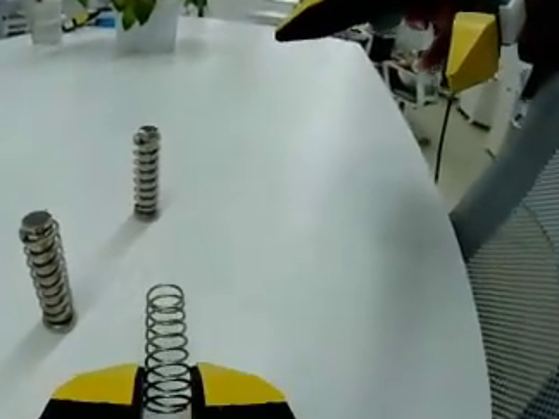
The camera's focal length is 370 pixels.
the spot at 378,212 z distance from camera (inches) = 11.1
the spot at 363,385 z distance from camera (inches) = 5.9
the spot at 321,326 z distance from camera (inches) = 6.9
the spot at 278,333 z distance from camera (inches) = 6.6
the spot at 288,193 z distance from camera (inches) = 11.0
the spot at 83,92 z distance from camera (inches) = 16.5
